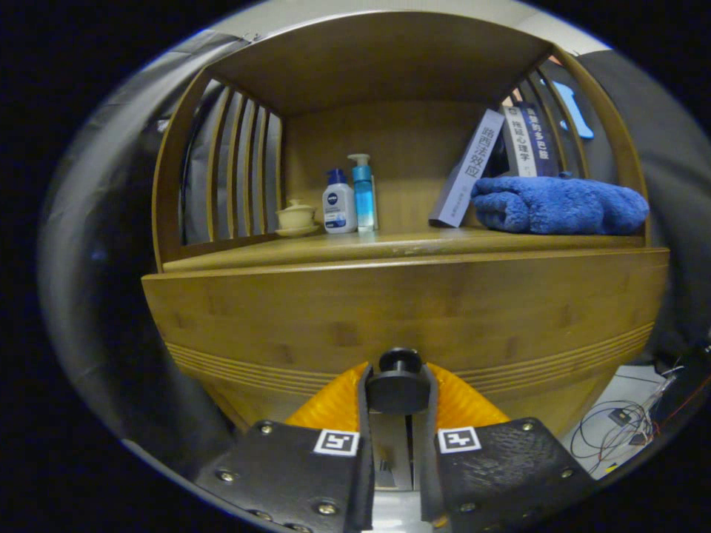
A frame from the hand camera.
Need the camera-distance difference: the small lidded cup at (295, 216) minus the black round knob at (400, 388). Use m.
0.325 m.

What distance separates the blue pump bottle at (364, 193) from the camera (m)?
0.437 m.

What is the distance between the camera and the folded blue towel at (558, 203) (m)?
0.134 m.

